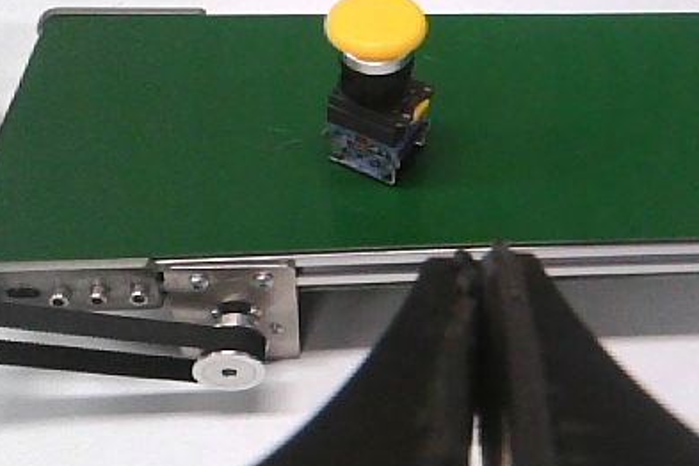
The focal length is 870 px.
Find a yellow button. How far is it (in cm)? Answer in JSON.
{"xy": [372, 25], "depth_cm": 32.8}
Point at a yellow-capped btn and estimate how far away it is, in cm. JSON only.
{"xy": [376, 132], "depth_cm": 34.6}
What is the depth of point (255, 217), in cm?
34.9
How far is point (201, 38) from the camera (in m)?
0.42
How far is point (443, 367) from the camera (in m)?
0.09
